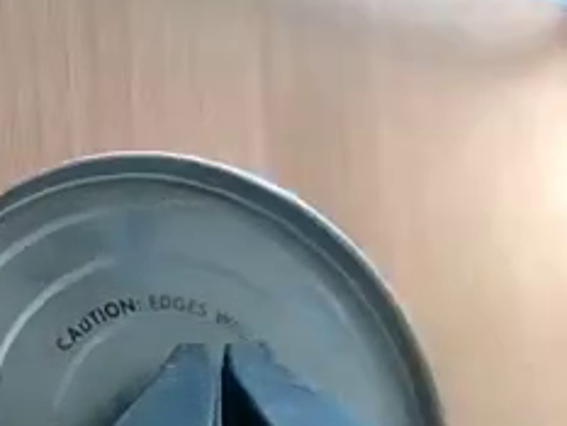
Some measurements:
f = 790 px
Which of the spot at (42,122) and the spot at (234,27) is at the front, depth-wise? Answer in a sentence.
Between the spot at (42,122) and the spot at (234,27), the one that comes first in depth is the spot at (42,122).

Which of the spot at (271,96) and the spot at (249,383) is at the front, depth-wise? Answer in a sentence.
Between the spot at (271,96) and the spot at (249,383), the one that comes first in depth is the spot at (249,383).

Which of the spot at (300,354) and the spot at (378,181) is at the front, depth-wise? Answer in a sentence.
Between the spot at (300,354) and the spot at (378,181), the one that comes first in depth is the spot at (300,354).

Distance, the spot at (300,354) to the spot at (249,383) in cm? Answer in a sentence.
distance from the spot at (300,354) to the spot at (249,383) is roughly 4.1 cm

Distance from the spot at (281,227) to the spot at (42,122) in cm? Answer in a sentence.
The distance of the spot at (42,122) from the spot at (281,227) is about 5.8 cm.

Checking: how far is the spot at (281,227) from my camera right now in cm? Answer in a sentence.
The spot at (281,227) appears at a camera distance of 13.6 cm.

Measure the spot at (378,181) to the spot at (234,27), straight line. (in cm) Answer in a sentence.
Measured point to point, the spot at (378,181) and the spot at (234,27) are 5.0 cm apart.

